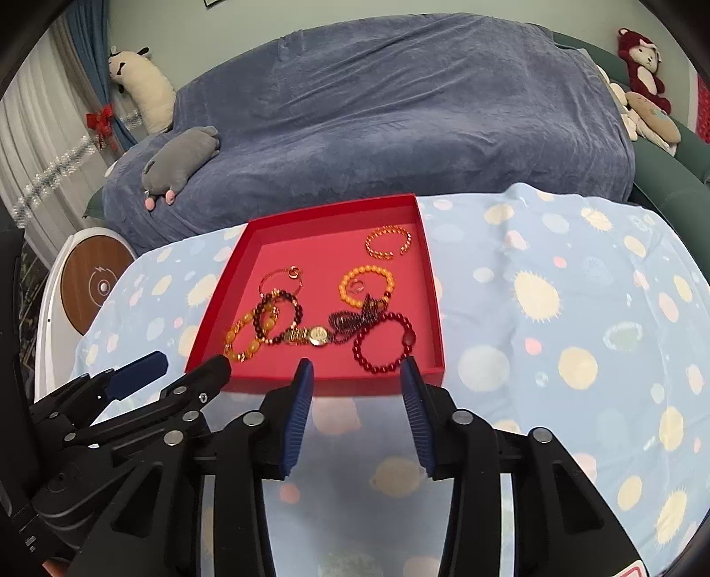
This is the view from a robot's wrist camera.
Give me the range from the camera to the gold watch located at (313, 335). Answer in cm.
The depth is 27.3 centimeters.
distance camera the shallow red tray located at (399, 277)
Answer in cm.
Depth: 31.3 centimeters.
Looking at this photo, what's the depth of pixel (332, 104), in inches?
Close to 36.6 inches.
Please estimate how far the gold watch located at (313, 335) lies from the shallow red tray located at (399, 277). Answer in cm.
It's about 11.8 centimeters.
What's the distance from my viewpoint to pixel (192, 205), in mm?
Close to 866 millimeters.
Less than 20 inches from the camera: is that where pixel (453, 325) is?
Yep.
